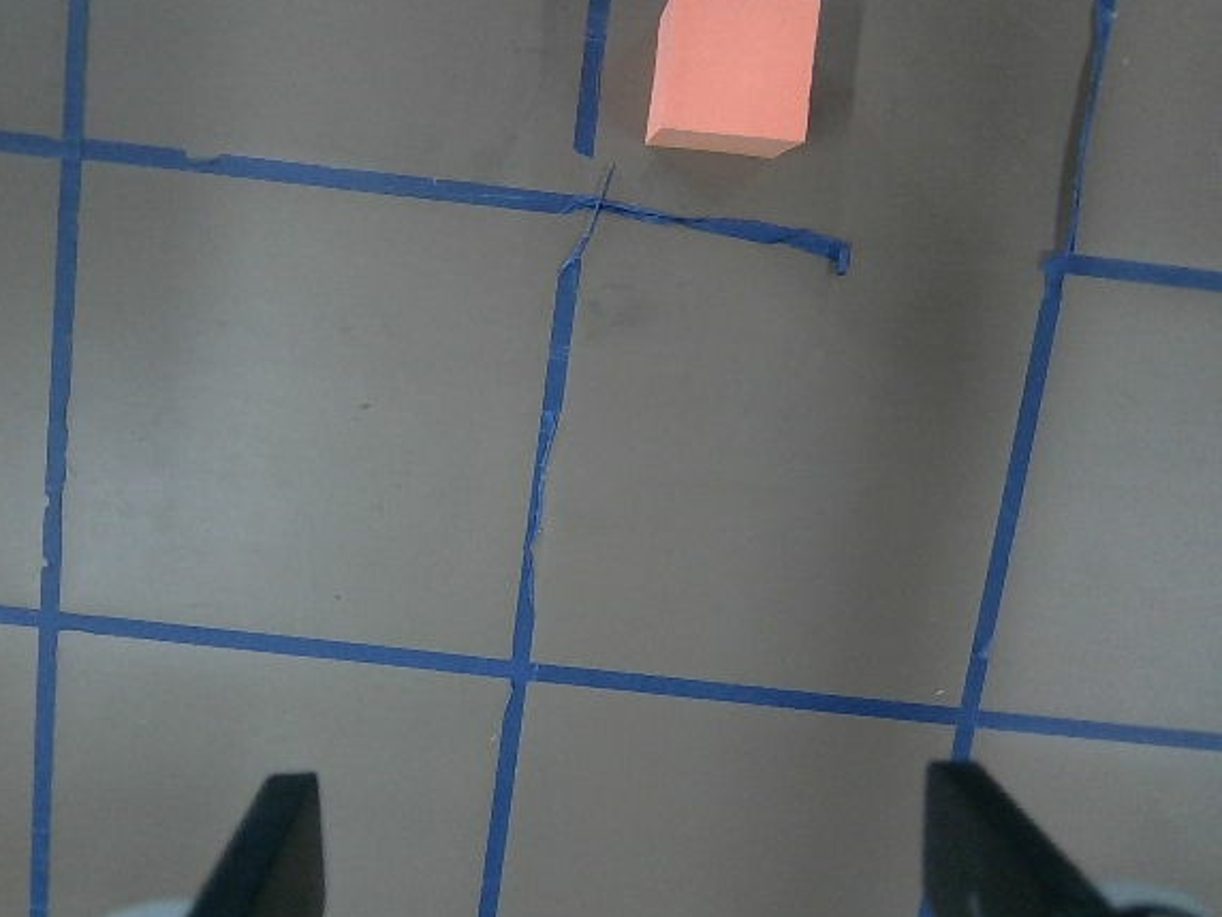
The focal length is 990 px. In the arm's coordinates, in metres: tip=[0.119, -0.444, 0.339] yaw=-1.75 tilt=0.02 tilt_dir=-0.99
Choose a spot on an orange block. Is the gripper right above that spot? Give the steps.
Orange block: pixel (731, 65)
Where the gripper would land: (563, 485)
Gap right in the image ≈ 0.071 m
Gap up in the image ≈ 0.186 m
Image right, in the arm's axes = (cos(yaw), sin(yaw)) = (cos(-1.75), sin(-1.75)) = (-0.178, -0.984)
Image up, in the arm's axes = (-sin(yaw), cos(yaw)) = (0.984, -0.178)
Move = gap right × image right + gap up × image up = 0.071 × (-0.178, -0.984) + 0.186 × (0.984, -0.178) = (0.170, -0.103) m
Goal = tip + move = (0.119, -0.444) + (0.170, -0.103) = (0.289, -0.547) m
Length of the move = √(0.170² + (-0.103)²) = 0.199 m
Lined up (within 0.02 m)? 0.199 ≥ 0.02, so no
